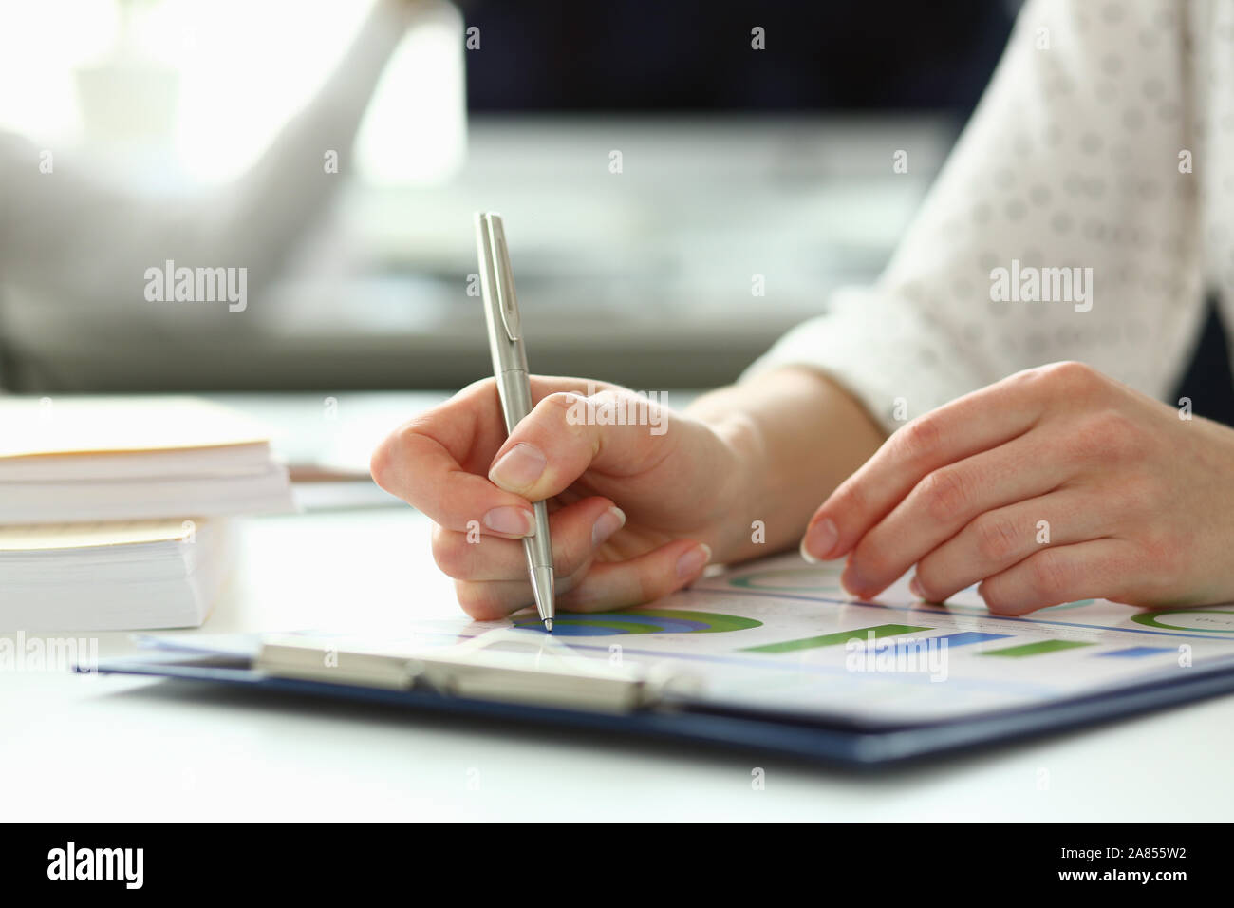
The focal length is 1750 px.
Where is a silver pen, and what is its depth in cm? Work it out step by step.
Location: (513, 382)
Edges: (486, 212), (550, 630)
Span in the image = √((550 - 486)² + (630 - 212)²) = 423 px
Actual span ≈ 13.5 cm
Distance = focal length · actual span / span in the image = 1750 · 13.5 / 423 = 55.9 cm
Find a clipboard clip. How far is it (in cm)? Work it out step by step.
Location: (476, 671)
Edges: (257, 656), (690, 686)
Span in the image = √((690 - 257)² + (686 - 656)²) = 434 px
Actual span ≈ 11.2 cm
Distance = focal length · actual span / span in the image = 1750 · 11.2 / 434 = 45.2 cm
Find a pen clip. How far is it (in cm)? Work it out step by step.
Location: (504, 278)
Edges: (493, 214), (514, 341)
Span in the image = √((514 - 493)² + (341 - 214)²) = 129 px
Actual span ≈ 4.2 cm
Distance = focal length · actual span / span in the image = 1750 · 4.2 / 129 = 57.0 cm
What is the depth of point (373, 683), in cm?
46.1
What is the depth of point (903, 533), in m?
0.561
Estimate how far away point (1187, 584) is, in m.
0.551
